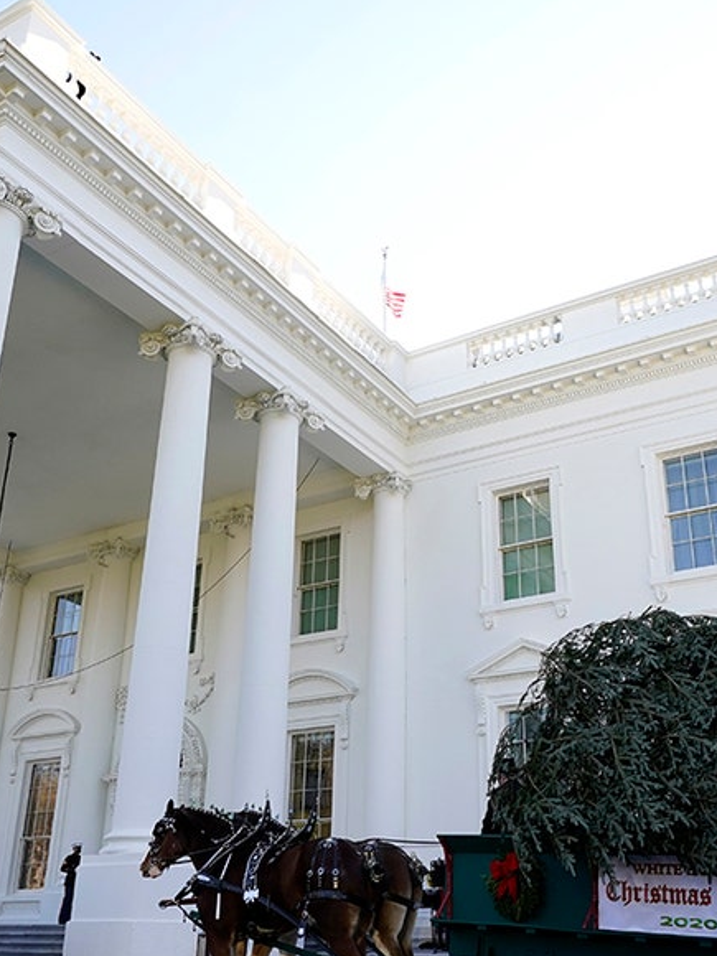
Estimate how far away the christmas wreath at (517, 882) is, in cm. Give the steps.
Opposite edges: (515, 851), (515, 922)
Actual size ~ 37.9 cm
Size in pixels = 922 - 851 = 71 px
Focal length ~ 930 px
Depth = focal length * actual size / size in pixels = 930 * 37.9 / 71 = 496.4 cm
